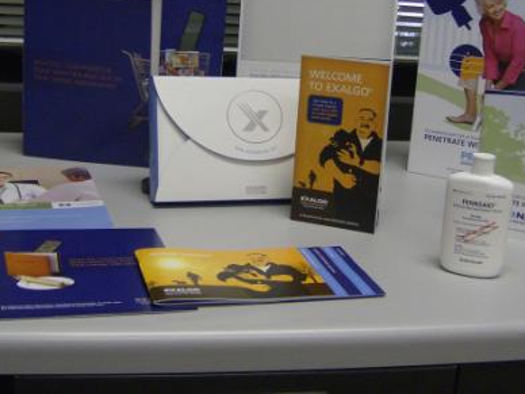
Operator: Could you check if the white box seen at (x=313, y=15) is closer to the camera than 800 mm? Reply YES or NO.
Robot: NO.
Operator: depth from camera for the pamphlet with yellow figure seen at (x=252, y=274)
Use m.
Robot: Maybe 1.295 m.
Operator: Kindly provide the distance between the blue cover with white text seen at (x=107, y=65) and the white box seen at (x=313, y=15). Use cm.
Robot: I get 29.4 cm.
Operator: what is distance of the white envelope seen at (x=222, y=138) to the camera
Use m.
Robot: 1.524 m or so.
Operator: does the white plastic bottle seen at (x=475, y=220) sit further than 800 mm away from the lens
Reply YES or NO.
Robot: YES.
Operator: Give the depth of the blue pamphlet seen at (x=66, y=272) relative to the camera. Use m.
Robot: The camera is 1.267 m from the blue pamphlet seen at (x=66, y=272).
